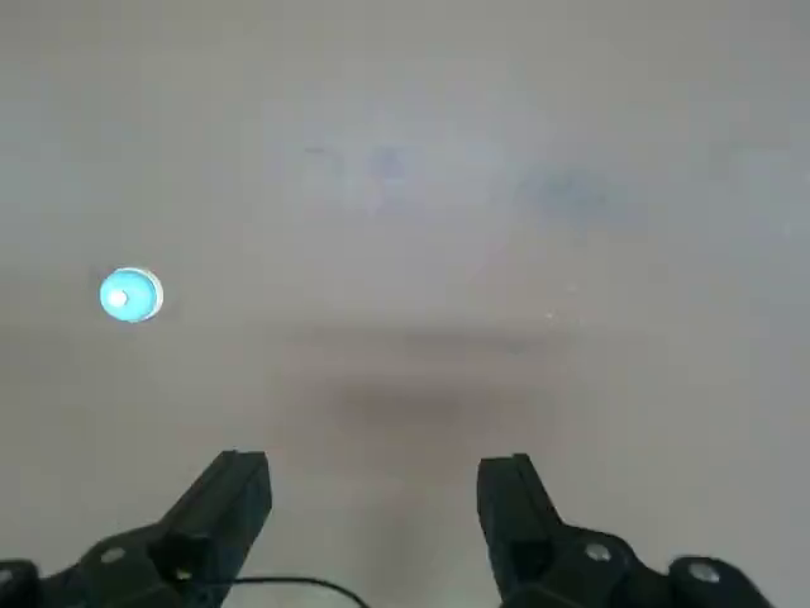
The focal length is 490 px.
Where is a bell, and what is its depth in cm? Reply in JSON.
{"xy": [130, 295], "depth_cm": 54.3}
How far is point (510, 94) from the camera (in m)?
0.544
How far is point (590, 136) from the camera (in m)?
0.551
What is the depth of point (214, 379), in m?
0.592
